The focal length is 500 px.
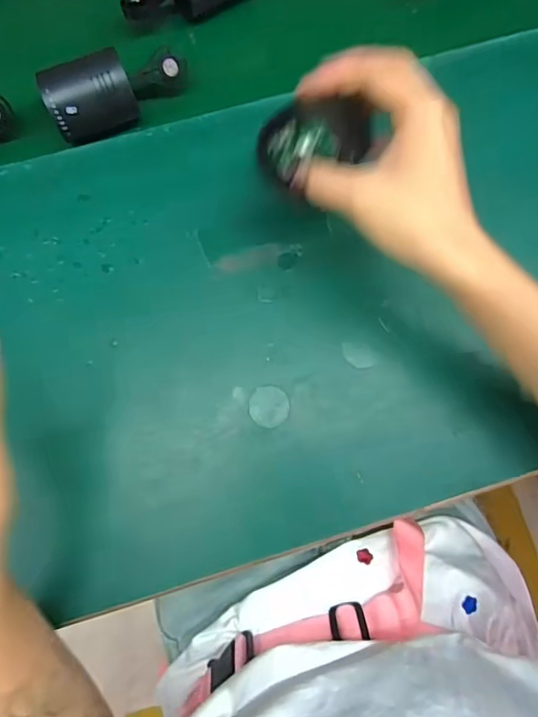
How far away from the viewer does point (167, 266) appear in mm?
387

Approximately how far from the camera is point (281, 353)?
376 mm

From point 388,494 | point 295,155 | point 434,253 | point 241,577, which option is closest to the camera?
point 434,253

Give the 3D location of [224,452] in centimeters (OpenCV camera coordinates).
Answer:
(-3.2, 6.6, 36.5)

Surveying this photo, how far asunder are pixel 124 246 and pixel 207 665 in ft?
1.133

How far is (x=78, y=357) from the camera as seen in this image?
1.228 feet

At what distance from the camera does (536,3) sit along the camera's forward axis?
140.3 cm

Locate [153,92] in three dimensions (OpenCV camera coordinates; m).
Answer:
(-0.100, -0.229, 0.416)

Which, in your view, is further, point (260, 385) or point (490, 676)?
point (260, 385)

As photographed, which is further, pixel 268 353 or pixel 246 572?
pixel 246 572

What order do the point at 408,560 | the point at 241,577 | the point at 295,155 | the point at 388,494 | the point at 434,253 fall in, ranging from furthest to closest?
1. the point at 241,577
2. the point at 408,560
3. the point at 388,494
4. the point at 295,155
5. the point at 434,253

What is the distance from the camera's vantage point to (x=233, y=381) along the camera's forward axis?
0.371 metres

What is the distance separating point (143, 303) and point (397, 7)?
2.716 feet

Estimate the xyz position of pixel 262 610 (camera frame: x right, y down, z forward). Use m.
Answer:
(-0.006, 0.198, 0.414)

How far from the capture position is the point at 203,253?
15.35 inches

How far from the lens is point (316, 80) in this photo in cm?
27.5

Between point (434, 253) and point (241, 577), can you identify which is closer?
point (434, 253)

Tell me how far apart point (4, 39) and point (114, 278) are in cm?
36.3

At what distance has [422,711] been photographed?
0.266 m

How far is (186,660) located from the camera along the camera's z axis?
1.420 ft

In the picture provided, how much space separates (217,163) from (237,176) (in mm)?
20

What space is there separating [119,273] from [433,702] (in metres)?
0.330

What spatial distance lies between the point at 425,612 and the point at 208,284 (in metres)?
0.300
